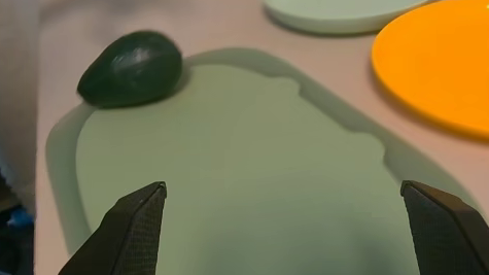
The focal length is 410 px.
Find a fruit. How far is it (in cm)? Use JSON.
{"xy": [138, 71], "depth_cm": 32.2}
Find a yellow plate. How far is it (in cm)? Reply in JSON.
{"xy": [443, 56], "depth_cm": 31.9}
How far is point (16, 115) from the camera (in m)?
1.071
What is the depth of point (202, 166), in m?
0.279
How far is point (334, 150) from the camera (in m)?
0.270
